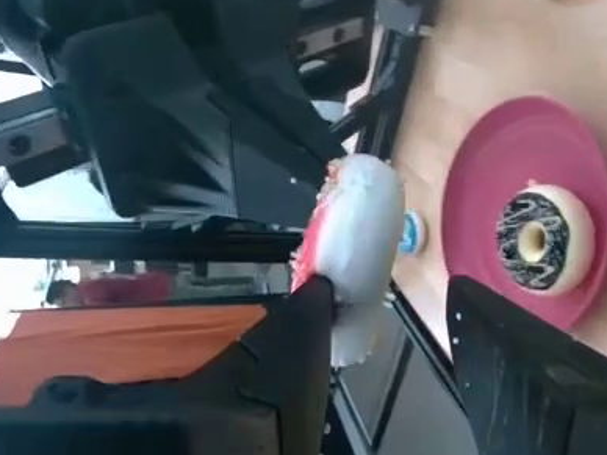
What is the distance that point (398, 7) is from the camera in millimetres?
582

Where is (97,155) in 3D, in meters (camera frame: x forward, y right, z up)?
(0.144, -0.056, 0.020)

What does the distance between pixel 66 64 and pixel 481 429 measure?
0.126 m

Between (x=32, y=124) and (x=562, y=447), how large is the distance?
14.7cm

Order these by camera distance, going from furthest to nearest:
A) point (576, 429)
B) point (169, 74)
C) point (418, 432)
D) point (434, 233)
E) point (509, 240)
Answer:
point (418, 432)
point (434, 233)
point (509, 240)
point (169, 74)
point (576, 429)

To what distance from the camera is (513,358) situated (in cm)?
7.1

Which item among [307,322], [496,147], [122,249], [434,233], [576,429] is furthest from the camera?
[122,249]

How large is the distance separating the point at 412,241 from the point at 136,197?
45.9 centimetres

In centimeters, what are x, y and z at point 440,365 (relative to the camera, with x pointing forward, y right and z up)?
(53.6, 14.9, -14.9)

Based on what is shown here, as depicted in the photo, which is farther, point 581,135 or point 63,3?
point 581,135

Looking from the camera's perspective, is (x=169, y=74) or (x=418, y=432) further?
(x=418, y=432)

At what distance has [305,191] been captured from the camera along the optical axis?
131mm

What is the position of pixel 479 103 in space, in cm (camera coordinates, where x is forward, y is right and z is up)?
(49.0, 17.9, 12.5)

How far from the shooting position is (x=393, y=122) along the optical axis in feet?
2.179

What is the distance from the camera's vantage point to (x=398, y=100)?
648 mm

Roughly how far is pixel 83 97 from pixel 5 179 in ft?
0.121

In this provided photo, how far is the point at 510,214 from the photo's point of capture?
0.392 metres

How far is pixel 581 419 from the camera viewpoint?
55mm

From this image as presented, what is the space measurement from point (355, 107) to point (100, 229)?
1.134 feet

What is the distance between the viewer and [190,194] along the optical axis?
0.522 ft

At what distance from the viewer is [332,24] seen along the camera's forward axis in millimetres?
199

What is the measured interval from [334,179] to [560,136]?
32.6cm

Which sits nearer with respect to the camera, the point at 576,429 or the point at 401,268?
the point at 576,429
